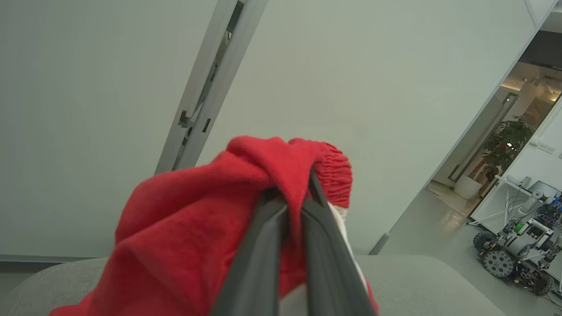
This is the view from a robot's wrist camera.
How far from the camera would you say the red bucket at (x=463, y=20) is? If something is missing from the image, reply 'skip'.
skip
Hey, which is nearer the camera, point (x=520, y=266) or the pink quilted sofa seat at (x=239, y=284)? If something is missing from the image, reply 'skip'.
skip
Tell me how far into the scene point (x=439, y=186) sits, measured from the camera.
400.4cm.
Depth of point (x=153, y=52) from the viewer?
45.5cm.
